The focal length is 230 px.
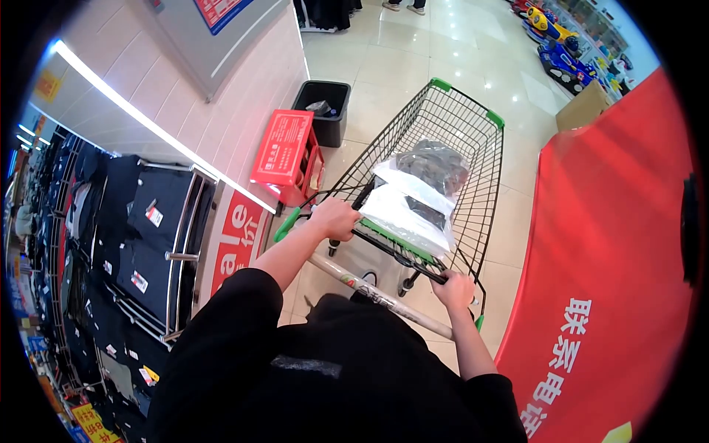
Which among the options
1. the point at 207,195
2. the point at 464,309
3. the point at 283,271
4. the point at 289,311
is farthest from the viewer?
the point at 289,311

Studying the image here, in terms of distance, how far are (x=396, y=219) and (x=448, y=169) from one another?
31.3 centimetres

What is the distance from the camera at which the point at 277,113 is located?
88.9cm

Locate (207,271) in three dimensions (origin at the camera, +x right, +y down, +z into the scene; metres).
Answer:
(-0.535, 0.153, 0.705)

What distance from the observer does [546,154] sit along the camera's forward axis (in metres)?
1.286

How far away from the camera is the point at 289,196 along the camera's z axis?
1.318 metres

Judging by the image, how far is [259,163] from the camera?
2.861 ft

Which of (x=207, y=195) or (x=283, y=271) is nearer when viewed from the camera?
(x=283, y=271)

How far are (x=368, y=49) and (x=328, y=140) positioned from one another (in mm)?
1004

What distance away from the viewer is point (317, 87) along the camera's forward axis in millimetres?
1176

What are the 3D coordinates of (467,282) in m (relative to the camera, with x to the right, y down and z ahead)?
(0.264, 0.120, 0.467)

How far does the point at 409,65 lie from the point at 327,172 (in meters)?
1.214

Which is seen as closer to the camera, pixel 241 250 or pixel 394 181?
pixel 394 181

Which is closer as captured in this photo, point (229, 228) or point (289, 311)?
point (229, 228)

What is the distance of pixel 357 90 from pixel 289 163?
1058 millimetres

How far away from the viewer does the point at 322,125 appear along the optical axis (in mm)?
1238

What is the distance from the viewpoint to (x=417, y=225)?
774 mm

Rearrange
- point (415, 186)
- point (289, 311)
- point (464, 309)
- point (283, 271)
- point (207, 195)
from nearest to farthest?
point (283, 271)
point (464, 309)
point (207, 195)
point (415, 186)
point (289, 311)

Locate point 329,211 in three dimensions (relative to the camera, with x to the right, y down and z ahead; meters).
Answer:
(-0.051, -0.041, 0.496)

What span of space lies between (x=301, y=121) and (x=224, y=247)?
62.8 cm

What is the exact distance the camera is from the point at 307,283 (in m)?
1.325

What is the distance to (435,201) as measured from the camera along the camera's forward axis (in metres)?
0.798

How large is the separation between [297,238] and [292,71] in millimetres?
993
